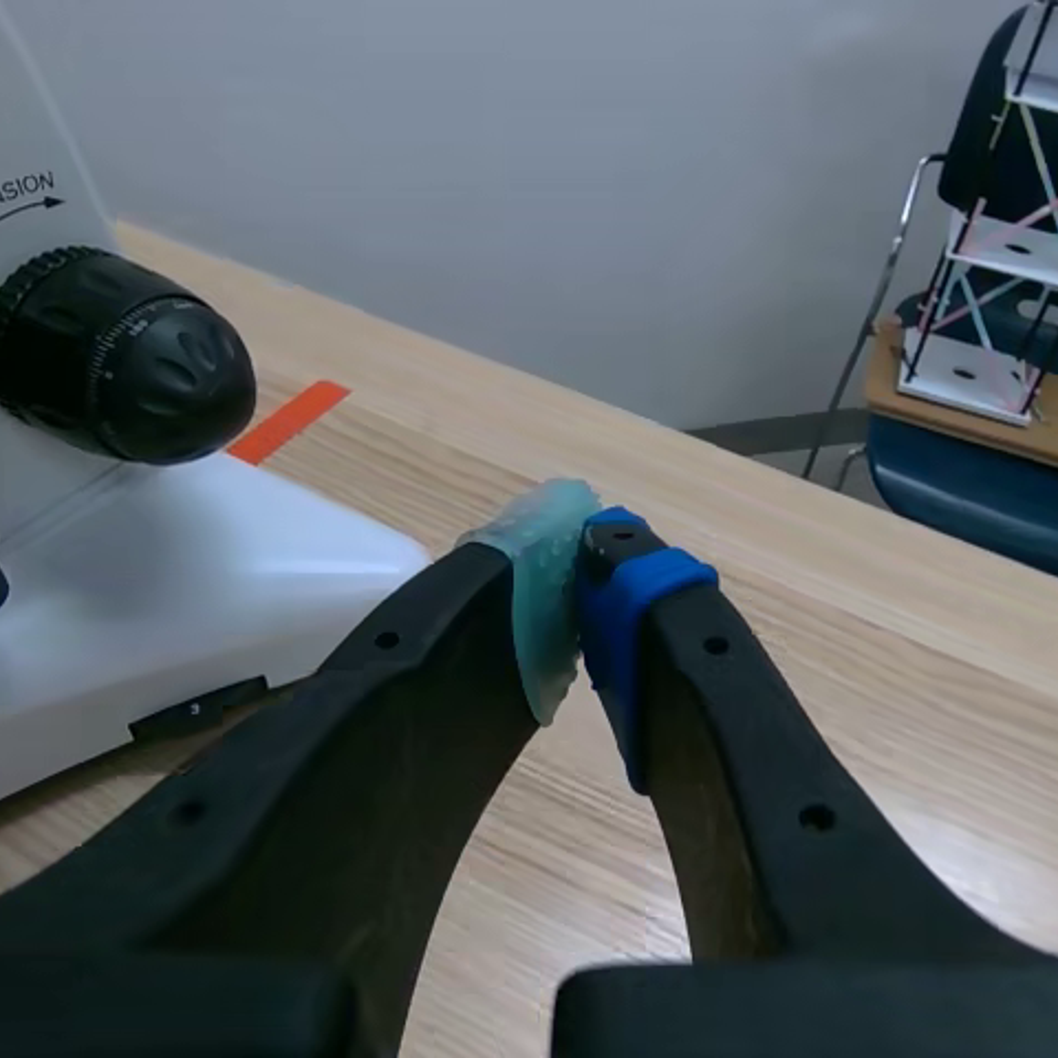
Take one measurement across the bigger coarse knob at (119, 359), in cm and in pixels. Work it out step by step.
True size ≈ 5.4 cm
Endpoints: (78, 448), (160, 275)
Size in the image = √((160 - 78)² + (448 - 275)²) = 191 px
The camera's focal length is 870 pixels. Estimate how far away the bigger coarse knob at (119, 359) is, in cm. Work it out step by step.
Distance = focal length · true size / size in the image = 870 · 5.4 / 191 = 24.6 cm
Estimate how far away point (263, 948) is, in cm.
6.5
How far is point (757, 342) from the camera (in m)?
1.384
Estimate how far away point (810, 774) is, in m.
0.071
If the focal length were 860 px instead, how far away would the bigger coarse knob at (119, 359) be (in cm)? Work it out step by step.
Distance = focal length · true size / size in the image = 860 · 5.4 / 191 = 24.3 cm
